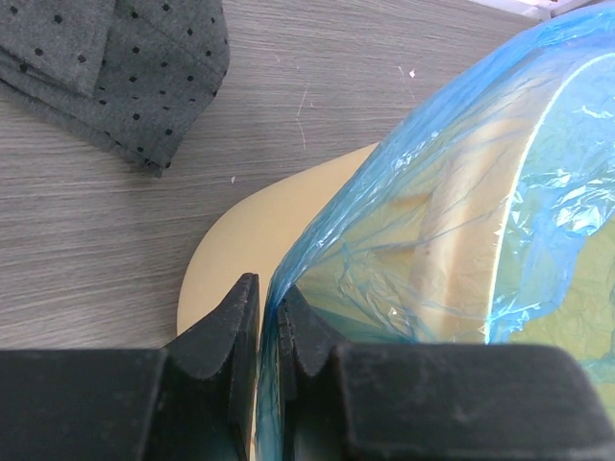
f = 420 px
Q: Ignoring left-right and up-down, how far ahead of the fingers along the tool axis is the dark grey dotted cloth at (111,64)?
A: 169 mm
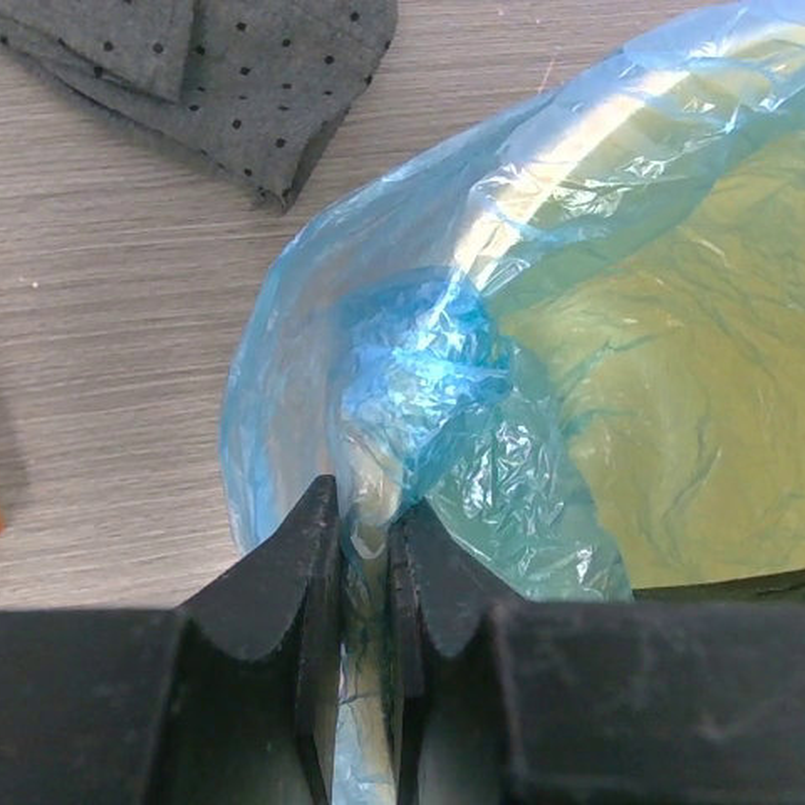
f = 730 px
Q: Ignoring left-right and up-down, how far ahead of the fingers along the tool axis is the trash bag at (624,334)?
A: 155 mm
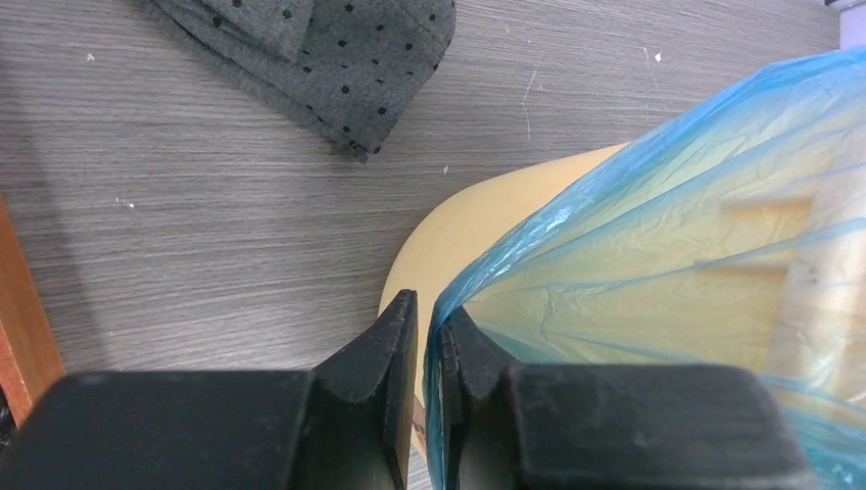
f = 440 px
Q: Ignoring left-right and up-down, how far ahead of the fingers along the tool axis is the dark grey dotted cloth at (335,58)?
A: 149 mm
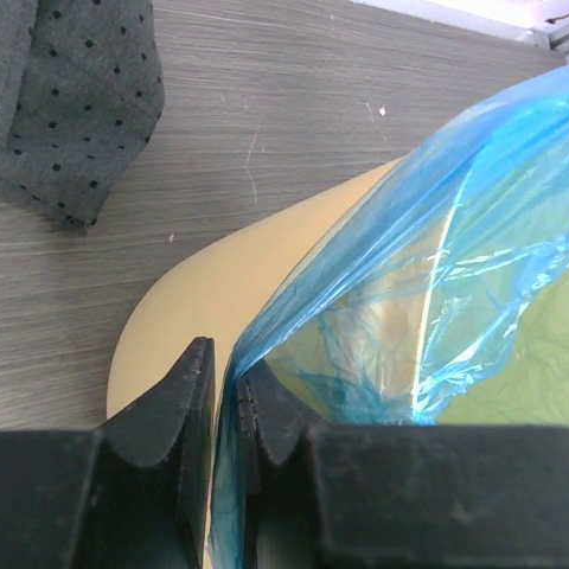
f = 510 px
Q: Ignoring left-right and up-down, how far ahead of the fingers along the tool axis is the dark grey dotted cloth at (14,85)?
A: 160 mm
